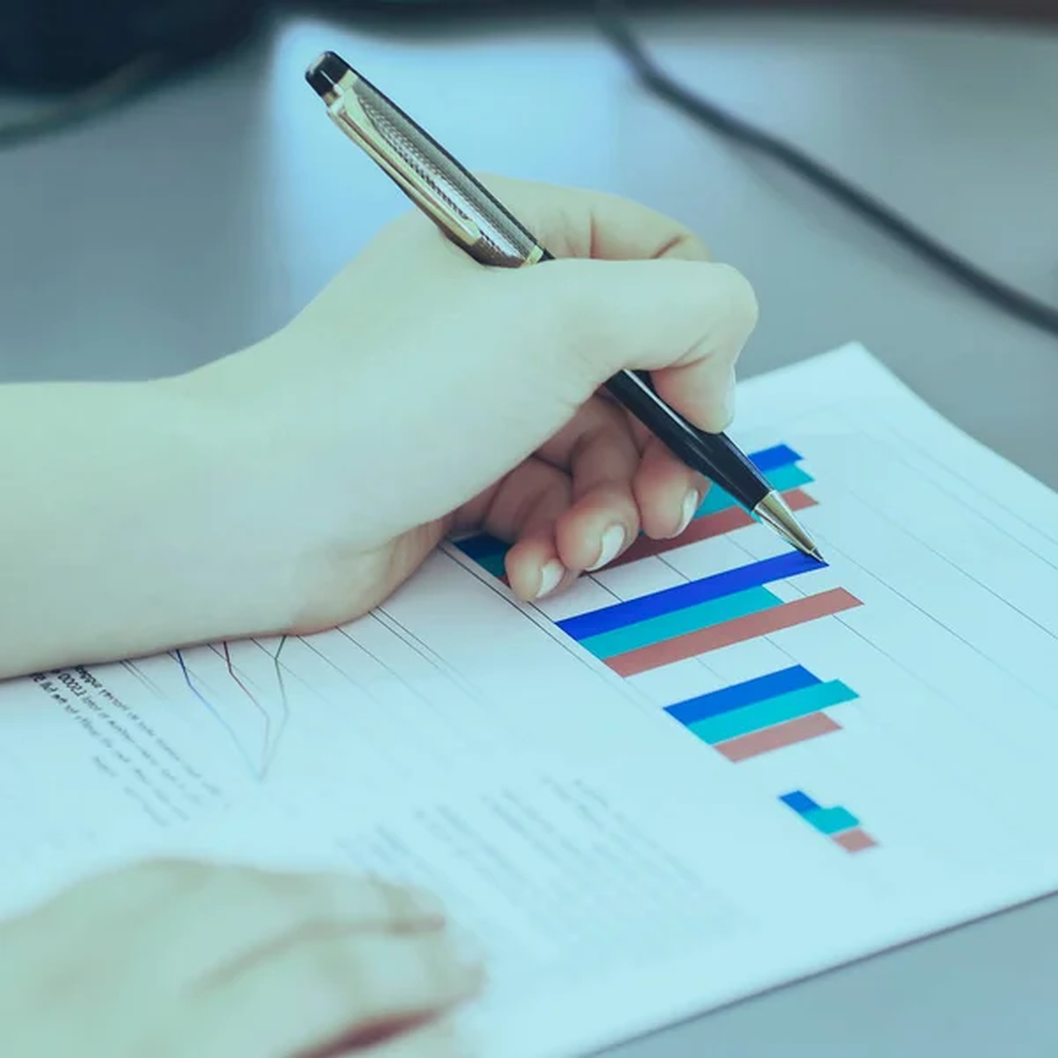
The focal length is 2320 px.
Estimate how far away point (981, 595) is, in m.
0.44
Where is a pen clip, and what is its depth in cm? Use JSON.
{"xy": [401, 168], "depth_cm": 42.3}
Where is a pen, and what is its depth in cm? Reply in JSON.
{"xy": [524, 249], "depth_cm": 43.8}
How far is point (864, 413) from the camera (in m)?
0.51
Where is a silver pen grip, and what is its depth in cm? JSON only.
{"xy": [448, 182], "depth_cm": 43.0}
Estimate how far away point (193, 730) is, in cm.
40.8
